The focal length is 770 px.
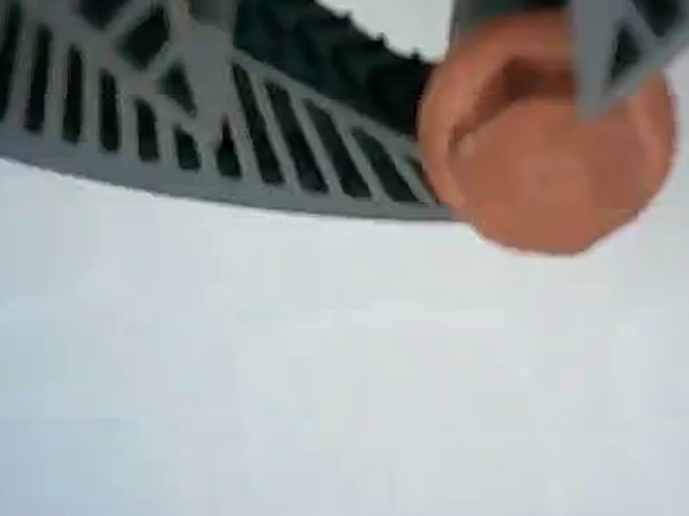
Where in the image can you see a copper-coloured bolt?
(549, 159)

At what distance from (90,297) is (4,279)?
0.98 inches

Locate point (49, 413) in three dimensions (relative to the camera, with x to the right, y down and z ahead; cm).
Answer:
(-8.5, 4.5, 21.7)

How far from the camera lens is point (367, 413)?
0.817 feet

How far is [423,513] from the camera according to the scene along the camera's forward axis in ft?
0.819

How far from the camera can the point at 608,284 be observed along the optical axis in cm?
29.0

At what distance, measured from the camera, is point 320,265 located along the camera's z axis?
253 mm

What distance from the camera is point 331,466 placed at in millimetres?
242

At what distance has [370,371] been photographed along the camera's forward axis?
25.2 centimetres

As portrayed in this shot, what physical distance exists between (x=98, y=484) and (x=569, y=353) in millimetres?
165

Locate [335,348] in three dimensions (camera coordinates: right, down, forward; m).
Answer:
(-0.003, 0.029, 0.249)

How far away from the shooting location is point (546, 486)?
26.6 cm

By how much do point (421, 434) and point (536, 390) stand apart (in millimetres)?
46

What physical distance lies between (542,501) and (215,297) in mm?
130

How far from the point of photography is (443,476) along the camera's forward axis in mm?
254
